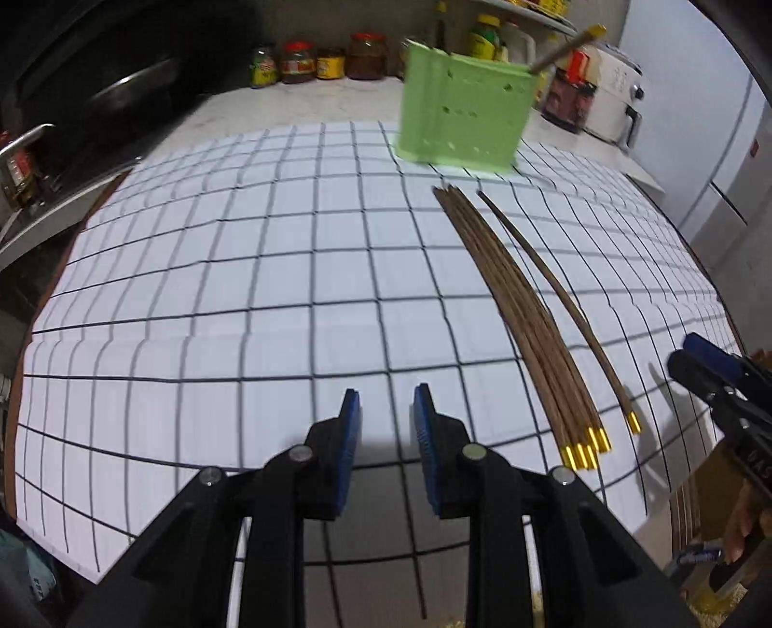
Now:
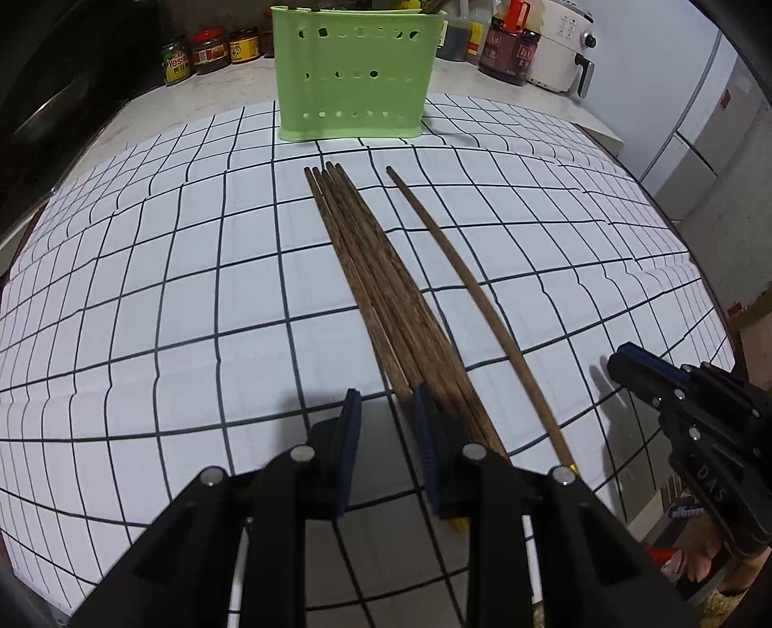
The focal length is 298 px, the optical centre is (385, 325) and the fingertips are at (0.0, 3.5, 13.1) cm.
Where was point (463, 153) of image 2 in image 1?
[546, 193]
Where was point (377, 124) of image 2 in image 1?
[478, 159]
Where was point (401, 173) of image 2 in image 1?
[498, 202]
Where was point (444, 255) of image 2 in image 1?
[537, 268]
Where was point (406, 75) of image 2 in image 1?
[508, 121]
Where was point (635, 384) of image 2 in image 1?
[694, 379]
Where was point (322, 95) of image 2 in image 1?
[440, 126]
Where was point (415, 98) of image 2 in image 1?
[511, 142]
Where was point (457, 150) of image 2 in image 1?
[542, 190]
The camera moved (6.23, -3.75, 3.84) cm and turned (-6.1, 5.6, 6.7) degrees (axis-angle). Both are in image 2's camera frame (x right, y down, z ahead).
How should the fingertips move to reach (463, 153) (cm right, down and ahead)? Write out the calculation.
In image 1: (546, 193)
Lens distortion: too large to triangulate
Depth ≈ 23.9 cm
Right of the camera ≈ 7.4 cm
Down from the camera ≈ -16.2 cm
From the fingertips = (right, down, depth) − fingertips = (7.4, -16.2, 23.9) − (0.0, 3.5, 13.1) = (7.4, -19.7, 10.8) cm
Is that point where the fingertips would close? no
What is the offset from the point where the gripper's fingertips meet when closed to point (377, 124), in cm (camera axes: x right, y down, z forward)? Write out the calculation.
In image 1: (478, 159)
Lens distortion: too large to triangulate
Depth ≈ 22.9 cm
Right of the camera ≈ -0.7 cm
Down from the camera ≈ -18.6 cm
From the fingertips = (right, down, depth) − fingertips = (-0.7, -18.6, 22.9) − (0.0, 3.5, 13.1) = (-0.7, -22.1, 9.8) cm
Is that point where the fingertips would close? no
